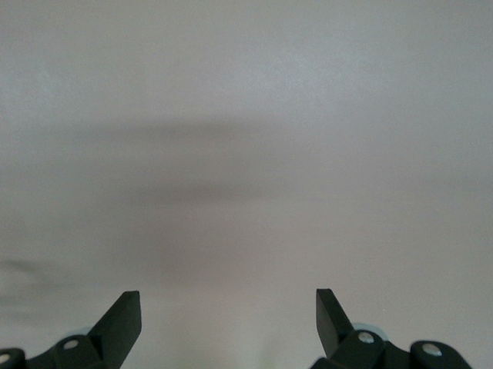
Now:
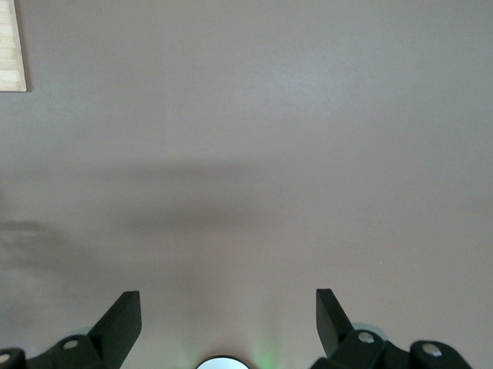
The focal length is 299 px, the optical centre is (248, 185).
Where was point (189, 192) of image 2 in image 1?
[178, 238]
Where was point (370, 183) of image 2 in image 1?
[374, 230]
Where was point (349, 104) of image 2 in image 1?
[355, 147]
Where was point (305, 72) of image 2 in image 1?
[307, 112]
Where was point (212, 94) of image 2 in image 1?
[203, 134]
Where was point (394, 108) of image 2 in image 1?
[404, 152]
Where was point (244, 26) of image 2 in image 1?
[240, 60]
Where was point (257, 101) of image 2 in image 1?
[253, 142]
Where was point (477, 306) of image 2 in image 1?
[479, 351]
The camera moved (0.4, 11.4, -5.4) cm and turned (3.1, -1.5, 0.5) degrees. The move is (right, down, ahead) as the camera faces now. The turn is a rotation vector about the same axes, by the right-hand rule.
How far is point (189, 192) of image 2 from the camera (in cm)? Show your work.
Same point in image 1: (178, 238)
Lens distortion: small
Corrected for the turn = (178, 238) rotated by (-3.1, 1.5, -0.5) degrees = (186, 255)
Disparity in y = 255 - 192 = 63 px
Pixels from centre = 255 - 185 = 70 px
Depth = (focal length * move down - pixels from centre * move ahead) / disparity = (299 * 11.4 - 70 * (-5.4)) / 63 = (3408.6 - (-378)) / 63 = 3786.6 / 63 = 60.1 cm
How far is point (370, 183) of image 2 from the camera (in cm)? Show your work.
Same point in image 1: (374, 230)
Lens distortion: small
Corrected for the turn = (374, 230) rotated by (-3.1, 1.5, -0.5) degrees = (385, 246)
Disparity in y = 246 - 183 = 63 px
Pixels from centre = 246 - 185 = 61 px
Depth = (focal length * move down - pixels from centre * move ahead) / disparity = (299 * 11.4 - 61 * (-5.4)) / 63 = (3408.6 - (-329.4)) / 63 = 3738 / 63 = 59.3 cm
